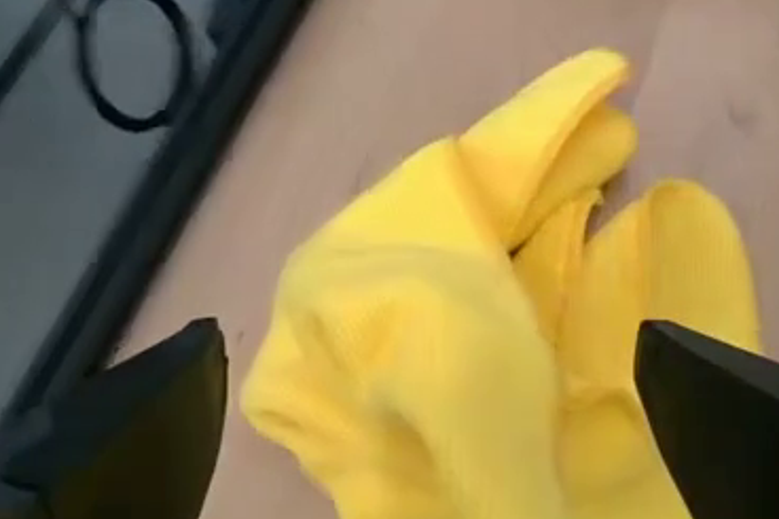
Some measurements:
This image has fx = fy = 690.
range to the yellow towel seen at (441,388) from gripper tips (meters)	0.04
